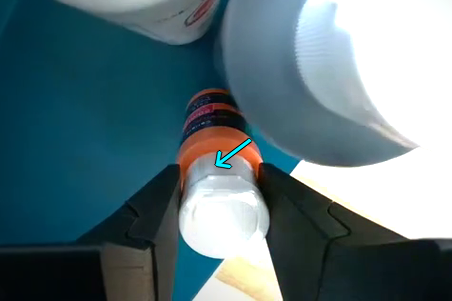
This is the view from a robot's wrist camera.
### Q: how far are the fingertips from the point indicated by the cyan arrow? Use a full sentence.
Right now, the point indicated by the cyan arrow is 0.015 metres from the gripper tips.

